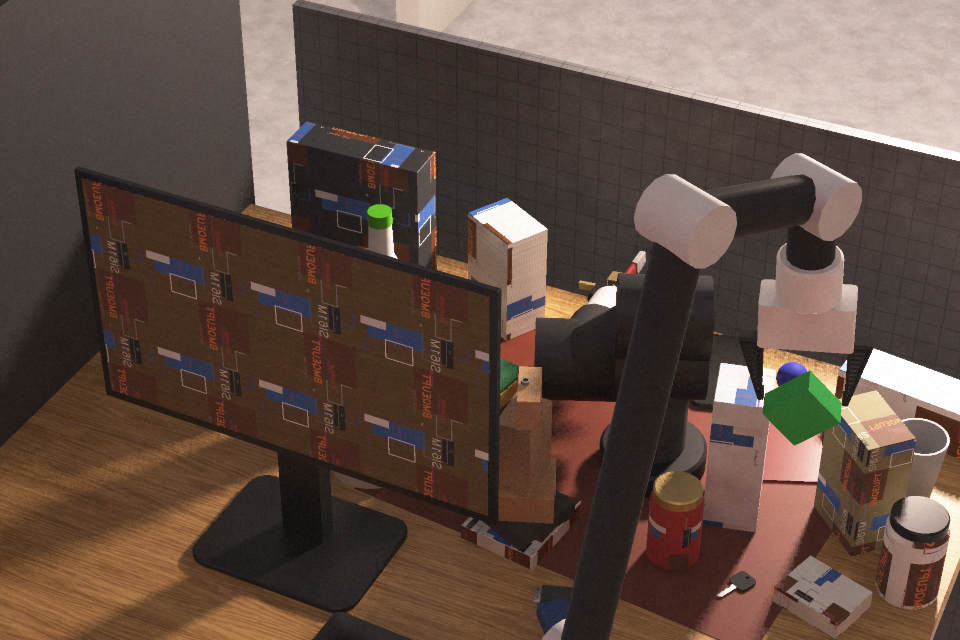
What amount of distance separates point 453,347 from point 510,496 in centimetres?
31.0

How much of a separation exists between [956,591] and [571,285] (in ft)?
2.485

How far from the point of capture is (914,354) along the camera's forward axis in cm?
276.0

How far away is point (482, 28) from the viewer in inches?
195.31

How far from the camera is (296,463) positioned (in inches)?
88.33

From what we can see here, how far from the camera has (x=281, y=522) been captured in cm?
233.0

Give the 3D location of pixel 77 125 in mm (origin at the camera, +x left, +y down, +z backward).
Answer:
(505, -244, -2422)

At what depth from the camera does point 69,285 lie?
2.502m

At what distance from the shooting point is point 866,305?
2.749 m

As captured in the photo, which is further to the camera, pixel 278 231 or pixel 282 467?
pixel 282 467

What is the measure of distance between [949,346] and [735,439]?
607 mm

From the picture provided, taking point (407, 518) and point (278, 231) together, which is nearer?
point (278, 231)

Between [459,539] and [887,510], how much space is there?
509 millimetres

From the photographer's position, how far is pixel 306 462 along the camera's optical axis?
7.332 feet

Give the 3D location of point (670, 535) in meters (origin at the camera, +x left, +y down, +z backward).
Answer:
(-0.221, 0.250, -2.239)

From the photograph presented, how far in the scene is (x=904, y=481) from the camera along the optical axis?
2252 millimetres

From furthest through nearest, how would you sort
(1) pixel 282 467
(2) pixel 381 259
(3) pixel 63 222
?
(3) pixel 63 222
(1) pixel 282 467
(2) pixel 381 259

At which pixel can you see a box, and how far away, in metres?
(523, 450), 2.217 metres
